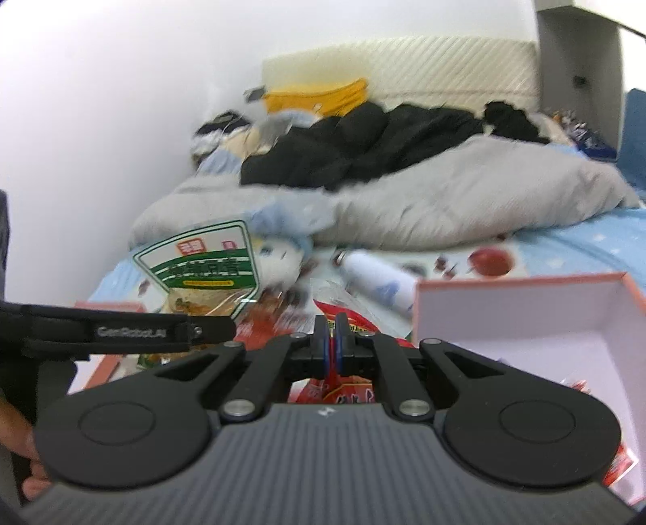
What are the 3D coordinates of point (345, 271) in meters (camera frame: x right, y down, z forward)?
(0.031, 0.039, 0.543)

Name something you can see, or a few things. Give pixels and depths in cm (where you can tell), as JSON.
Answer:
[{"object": "grey duvet", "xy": [444, 194], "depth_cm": 62.0}, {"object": "pink open box", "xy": [525, 323], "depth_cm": 35.1}, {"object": "red snack packet", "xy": [343, 388]}, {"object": "white spray bottle", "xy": [380, 279], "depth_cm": 47.8}]

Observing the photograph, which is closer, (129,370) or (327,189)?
(129,370)

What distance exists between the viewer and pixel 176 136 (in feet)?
5.252

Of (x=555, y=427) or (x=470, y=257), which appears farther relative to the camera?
(x=470, y=257)

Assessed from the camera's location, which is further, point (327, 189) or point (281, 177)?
point (281, 177)

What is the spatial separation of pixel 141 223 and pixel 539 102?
2231mm

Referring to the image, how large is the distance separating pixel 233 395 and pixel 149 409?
2.0cm

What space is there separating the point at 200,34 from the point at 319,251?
2064 millimetres

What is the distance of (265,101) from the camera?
1704 mm

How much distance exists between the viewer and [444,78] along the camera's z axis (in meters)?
1.489

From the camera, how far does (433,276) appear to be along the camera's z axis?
1.708ft

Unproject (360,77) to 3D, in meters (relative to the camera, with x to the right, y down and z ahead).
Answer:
(0.197, -1.054, 1.601)

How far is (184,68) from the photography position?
5.098ft

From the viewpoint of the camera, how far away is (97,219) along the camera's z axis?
1076mm

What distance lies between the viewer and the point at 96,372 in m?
0.373

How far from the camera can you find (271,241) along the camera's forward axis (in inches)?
20.91

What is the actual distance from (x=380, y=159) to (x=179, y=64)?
1.654 meters
